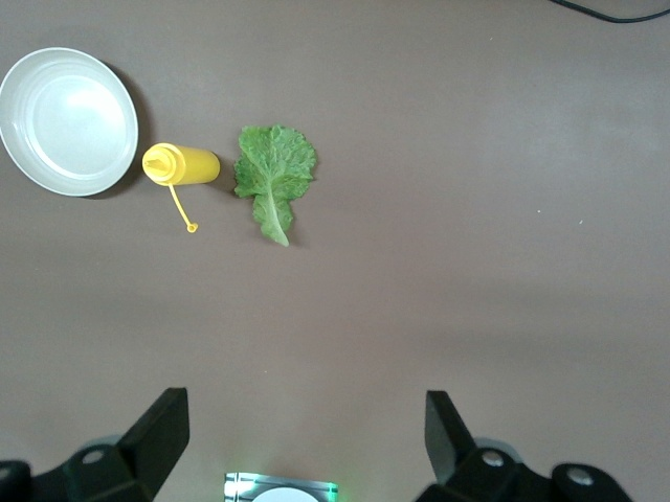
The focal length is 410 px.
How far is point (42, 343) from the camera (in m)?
0.661
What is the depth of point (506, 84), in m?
0.558
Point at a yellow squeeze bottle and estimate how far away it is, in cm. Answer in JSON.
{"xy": [171, 164], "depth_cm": 44.9}
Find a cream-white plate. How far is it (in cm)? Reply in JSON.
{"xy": [68, 117], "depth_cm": 58.1}
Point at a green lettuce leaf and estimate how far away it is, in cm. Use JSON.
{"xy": [275, 162], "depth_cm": 57.4}
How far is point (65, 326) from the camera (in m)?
0.654
